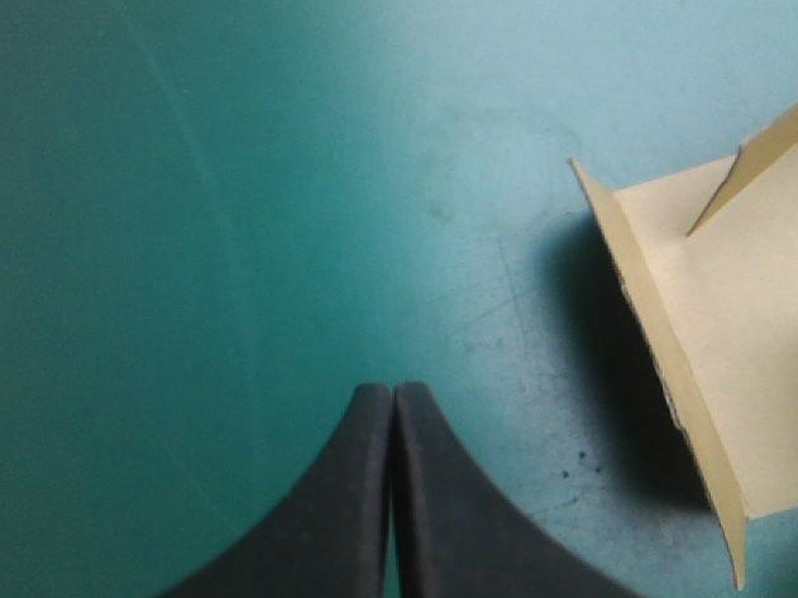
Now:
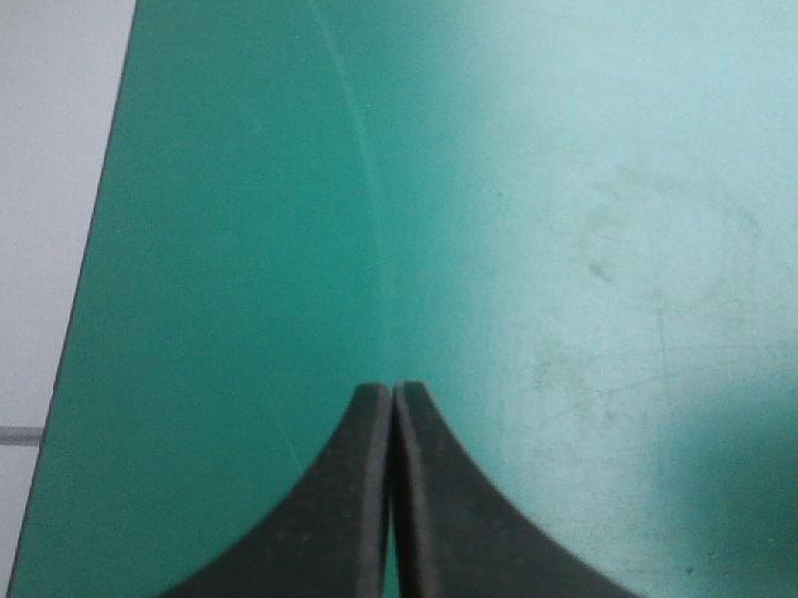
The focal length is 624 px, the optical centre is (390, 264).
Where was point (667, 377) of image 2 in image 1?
[515, 299]
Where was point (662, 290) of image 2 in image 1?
[498, 218]
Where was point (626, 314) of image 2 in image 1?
[469, 248]
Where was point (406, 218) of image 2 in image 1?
[246, 199]
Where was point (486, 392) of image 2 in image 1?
[350, 353]
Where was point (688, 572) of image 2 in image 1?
[563, 476]
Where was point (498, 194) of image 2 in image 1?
[332, 156]
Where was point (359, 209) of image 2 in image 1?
[198, 199]
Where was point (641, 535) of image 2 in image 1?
[515, 454]
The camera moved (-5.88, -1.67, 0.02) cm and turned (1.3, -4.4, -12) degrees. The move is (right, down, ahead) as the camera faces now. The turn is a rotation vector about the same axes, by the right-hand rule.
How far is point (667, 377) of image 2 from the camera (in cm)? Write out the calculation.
Match in image 1: (515, 299)
Lens distortion: small
With the camera's turn undone = (515, 299) rotated by (-1.3, 4.4, 12) degrees = (554, 345)
Disparity in x = 554 - 667 = -113 px
Pixels from centre = 554 - 390 = 164 px
Depth = (focal length * move right - pixels from centre * move ahead) / disparity = (624 * (-5.88) - 164 * 0.02) / (-113) = (-3669.12 - 3.28) / (-113) = -3672.4 / (-113) = 32.5 cm
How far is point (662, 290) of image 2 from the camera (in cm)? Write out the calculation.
Match in image 1: (498, 218)
Lens distortion: small
With the camera's turn undone = (498, 218) rotated by (-1.3, 4.4, 12) degrees = (554, 260)
Disparity in x = 554 - 662 = -108 px
Pixels from centre = 554 - 390 = 164 px
Depth = (focal length * move right - pixels from centre * move ahead) / disparity = (624 * (-5.88) - 164 * 0.02) / (-108) = (-3669.12 - 3.28) / (-108) = -3672.4 / (-108) = 34.0 cm
